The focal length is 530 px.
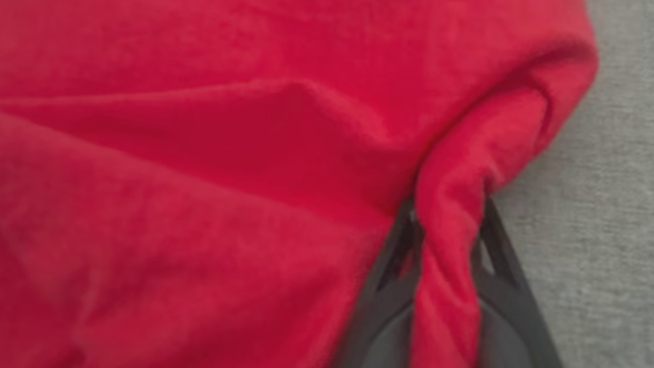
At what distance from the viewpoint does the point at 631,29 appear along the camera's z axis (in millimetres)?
132

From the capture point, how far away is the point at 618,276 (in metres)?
0.095

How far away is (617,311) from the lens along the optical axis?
9.1 centimetres

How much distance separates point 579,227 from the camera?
0.102 metres

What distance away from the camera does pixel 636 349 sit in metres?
0.087

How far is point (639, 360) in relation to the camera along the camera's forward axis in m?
0.086

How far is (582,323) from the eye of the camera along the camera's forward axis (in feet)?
0.300

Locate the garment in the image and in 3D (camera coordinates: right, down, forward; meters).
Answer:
[183, 4], at (-0.031, -0.039, 0.120)
